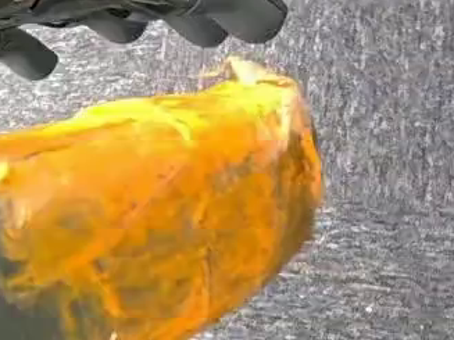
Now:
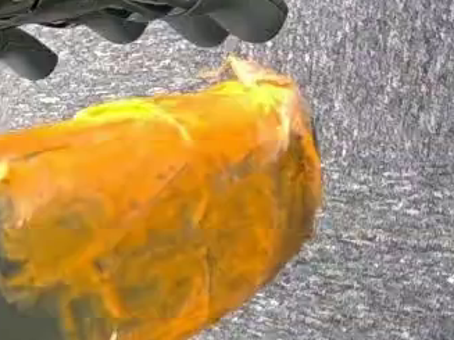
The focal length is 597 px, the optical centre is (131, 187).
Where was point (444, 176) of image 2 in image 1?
[360, 212]
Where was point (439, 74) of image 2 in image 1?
[353, 117]
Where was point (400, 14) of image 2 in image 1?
[317, 62]
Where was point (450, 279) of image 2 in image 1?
[368, 309]
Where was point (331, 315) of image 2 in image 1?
out of view
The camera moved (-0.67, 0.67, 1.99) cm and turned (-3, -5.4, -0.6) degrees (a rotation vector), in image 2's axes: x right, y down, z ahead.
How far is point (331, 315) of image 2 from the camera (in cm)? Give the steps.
Match in image 1: out of view, so can't triangulate
Estimated depth: about 56.7 cm
